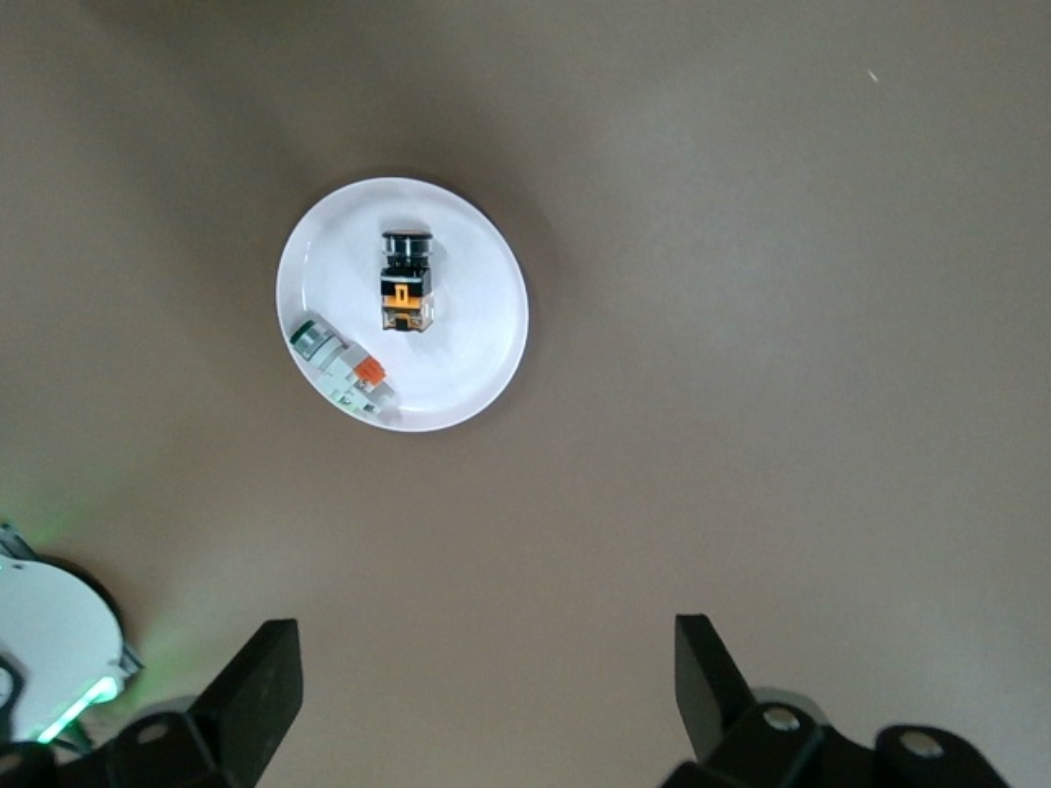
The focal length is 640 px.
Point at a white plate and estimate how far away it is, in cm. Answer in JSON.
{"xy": [447, 370], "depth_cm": 47.5}
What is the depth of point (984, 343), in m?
0.433
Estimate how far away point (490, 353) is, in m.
0.466
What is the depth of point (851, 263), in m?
0.424
